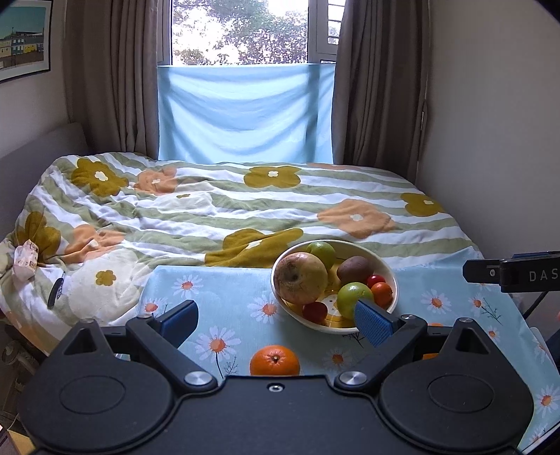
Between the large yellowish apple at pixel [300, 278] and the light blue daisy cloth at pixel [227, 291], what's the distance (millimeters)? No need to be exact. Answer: 139
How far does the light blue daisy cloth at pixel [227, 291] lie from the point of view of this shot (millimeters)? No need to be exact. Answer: 405
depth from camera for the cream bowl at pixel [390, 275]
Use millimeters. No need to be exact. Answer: 395
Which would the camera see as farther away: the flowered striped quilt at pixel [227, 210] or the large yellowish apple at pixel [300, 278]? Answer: flowered striped quilt
